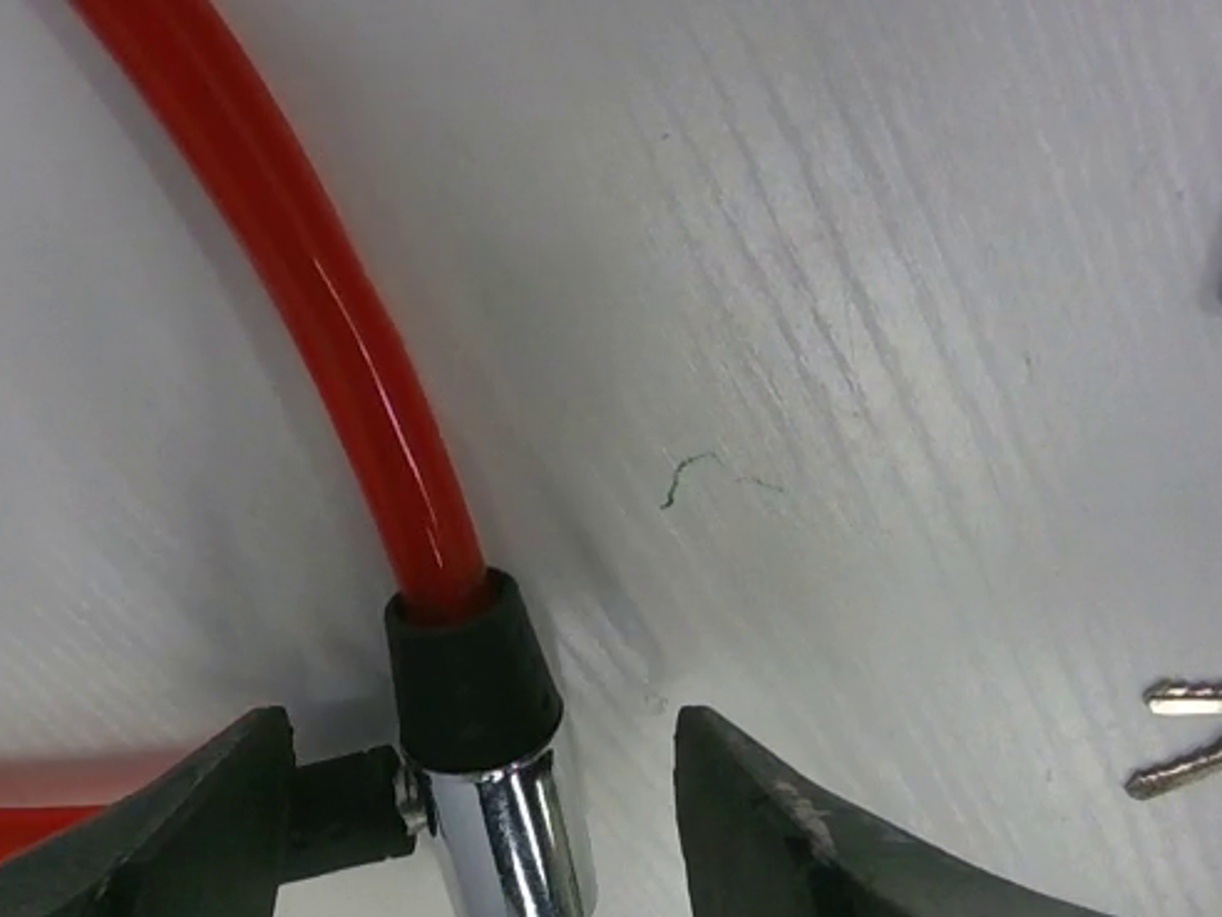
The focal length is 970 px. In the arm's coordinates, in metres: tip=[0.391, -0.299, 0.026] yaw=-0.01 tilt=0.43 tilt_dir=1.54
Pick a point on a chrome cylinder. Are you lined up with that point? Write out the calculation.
Chrome cylinder: at (510, 831)
Going straight down, the gripper lands at: (479, 719)
Offset right in the picture ≈ 0.005 m
Offset up in the picture ≈ -0.011 m
Picture right, in the arm's axes = (cos(yaw), sin(yaw)) = (cos(-0.01), sin(-0.01)) = (1.000, -0.010)
Picture up, in the arm's axes = (-sin(yaw), cos(yaw)) = (0.010, 1.000)
Move = offset right · picture right + offset up · picture up = 0.005 · (1.000, -0.010) + (-0.011) · (0.010, 1.000) = (0.005, -0.011) m
Target = tip + move = (0.391, -0.299) + (0.005, -0.011) = (0.396, -0.310) m
Distance to move = √(0.005² + (-0.011)²) = 0.012 m
Lined up (within 0.02 m)? 0.012 < 0.02, so yes
